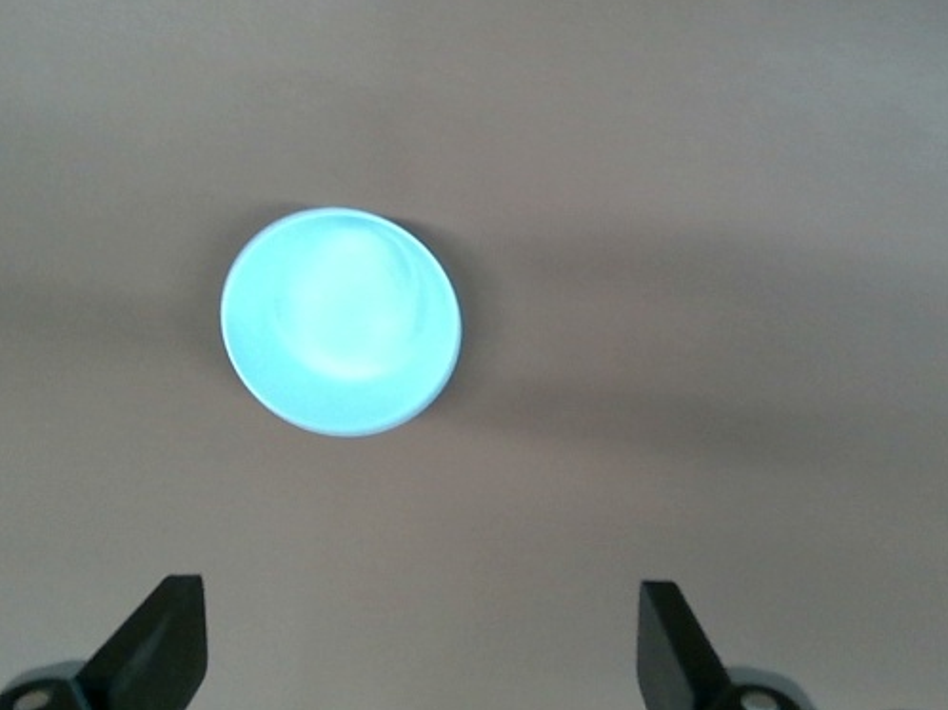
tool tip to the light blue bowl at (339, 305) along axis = 0.25 meters
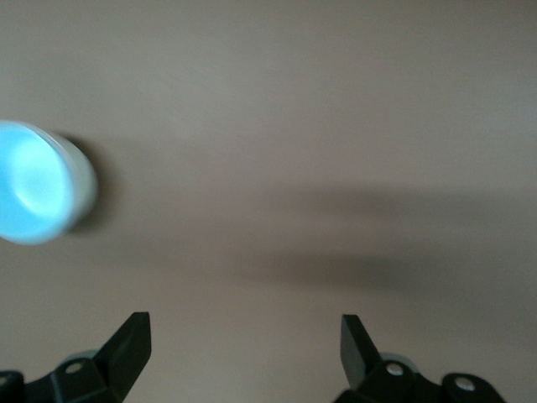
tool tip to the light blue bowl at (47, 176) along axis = 0.22 meters
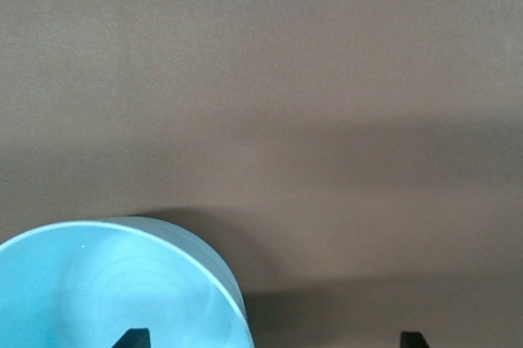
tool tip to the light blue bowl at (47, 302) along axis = 0.03 meters
